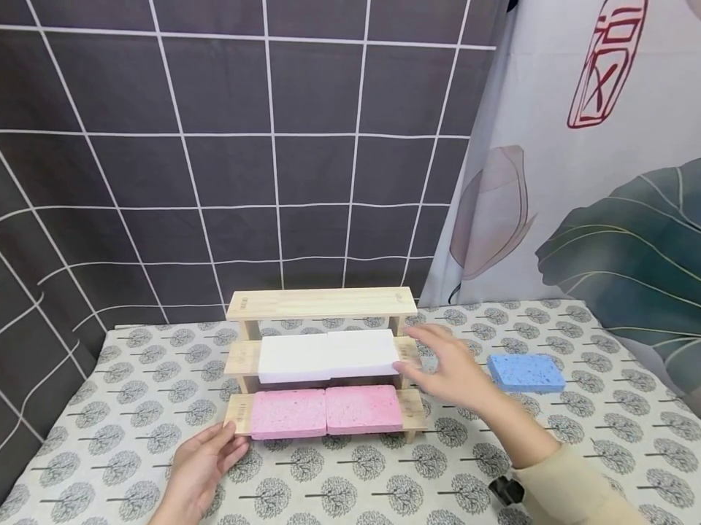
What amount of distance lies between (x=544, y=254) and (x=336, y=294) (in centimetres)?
44.6

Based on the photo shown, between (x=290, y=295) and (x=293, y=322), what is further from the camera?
(x=293, y=322)

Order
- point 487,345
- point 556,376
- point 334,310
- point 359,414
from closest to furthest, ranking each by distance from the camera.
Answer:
point 359,414 < point 334,310 < point 556,376 < point 487,345

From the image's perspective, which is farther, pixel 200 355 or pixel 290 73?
pixel 200 355

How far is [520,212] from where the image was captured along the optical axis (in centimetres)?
64.3

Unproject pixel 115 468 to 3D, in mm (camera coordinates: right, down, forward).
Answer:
(-332, 325, 465)

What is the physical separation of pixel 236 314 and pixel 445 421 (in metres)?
0.381

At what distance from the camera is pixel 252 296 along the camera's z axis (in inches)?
22.00

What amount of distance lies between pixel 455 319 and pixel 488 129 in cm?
41.6

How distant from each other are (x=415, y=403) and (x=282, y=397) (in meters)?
0.201

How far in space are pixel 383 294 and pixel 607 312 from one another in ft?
1.631

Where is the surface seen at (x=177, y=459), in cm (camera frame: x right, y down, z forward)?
(-21.7, 27.6, 41.9)

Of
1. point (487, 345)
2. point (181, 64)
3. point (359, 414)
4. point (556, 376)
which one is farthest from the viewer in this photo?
point (487, 345)

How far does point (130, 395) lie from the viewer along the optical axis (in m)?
0.560

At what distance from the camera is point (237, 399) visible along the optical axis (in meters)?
0.518

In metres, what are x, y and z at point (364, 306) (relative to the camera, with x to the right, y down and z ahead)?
(0.022, 0.077, 0.547)

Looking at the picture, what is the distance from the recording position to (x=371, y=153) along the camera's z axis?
0.546 meters

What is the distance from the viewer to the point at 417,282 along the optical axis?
2.411 ft

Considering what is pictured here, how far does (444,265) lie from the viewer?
0.721 m

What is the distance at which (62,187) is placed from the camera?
0.485 metres

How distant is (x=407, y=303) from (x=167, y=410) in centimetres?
43.6

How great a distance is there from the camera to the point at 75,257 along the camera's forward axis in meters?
0.556
